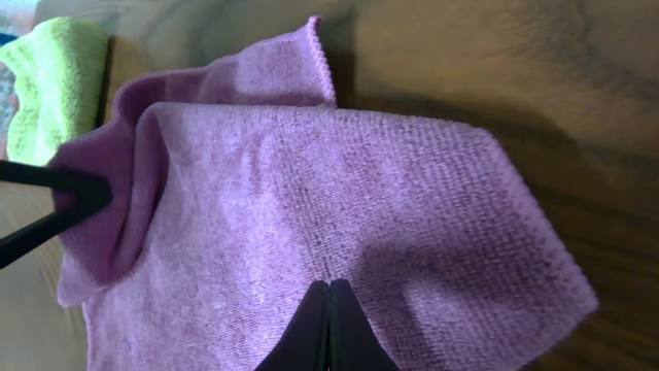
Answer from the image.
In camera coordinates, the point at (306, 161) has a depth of 12 cm.
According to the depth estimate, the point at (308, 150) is 12 cm from the camera.
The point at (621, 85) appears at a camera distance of 8 cm.
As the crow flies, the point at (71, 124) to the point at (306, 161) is 27 cm.
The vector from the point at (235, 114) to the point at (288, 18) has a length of 6 cm.
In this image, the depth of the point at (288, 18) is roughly 16 cm.
